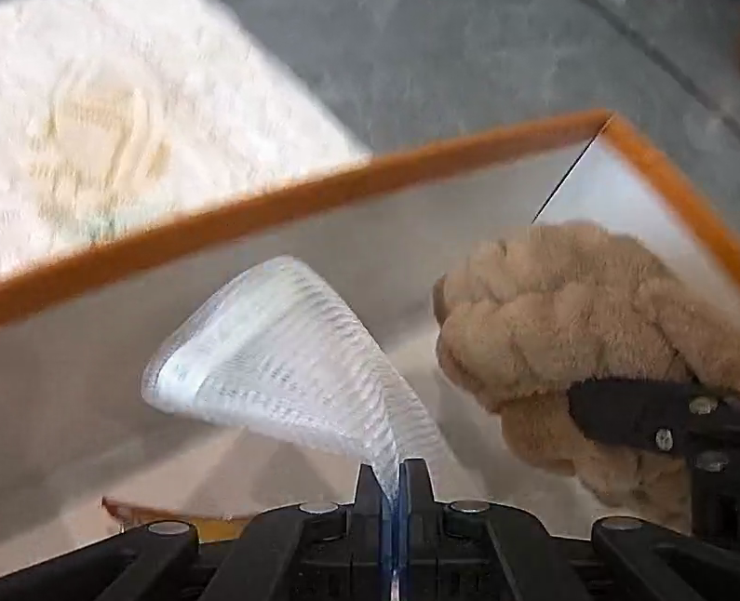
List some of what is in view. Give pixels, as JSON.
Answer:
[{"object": "open orange-rimmed white box", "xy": [175, 240]}, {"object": "toy", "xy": [575, 305]}, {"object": "white mesh cloth", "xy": [287, 361]}]

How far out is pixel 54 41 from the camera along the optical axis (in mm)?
327

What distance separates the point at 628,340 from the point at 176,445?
147 millimetres

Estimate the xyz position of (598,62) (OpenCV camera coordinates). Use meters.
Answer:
(0.570, -0.602, 1.609)

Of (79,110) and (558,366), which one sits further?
(79,110)

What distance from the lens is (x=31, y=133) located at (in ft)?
0.929

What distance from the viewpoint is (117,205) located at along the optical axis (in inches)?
10.89

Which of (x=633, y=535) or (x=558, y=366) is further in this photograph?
(x=558, y=366)

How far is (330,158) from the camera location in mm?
339

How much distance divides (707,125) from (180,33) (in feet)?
5.433

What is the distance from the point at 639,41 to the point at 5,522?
6.757ft

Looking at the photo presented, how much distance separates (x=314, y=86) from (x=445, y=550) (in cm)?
109.9

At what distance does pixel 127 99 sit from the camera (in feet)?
1.041

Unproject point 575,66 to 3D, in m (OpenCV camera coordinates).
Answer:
(0.486, -0.561, 1.540)

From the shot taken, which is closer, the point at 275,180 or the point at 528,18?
the point at 275,180

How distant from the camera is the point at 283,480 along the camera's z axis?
0.228 metres

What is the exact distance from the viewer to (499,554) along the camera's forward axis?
0.285ft

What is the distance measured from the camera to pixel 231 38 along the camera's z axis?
0.376 meters
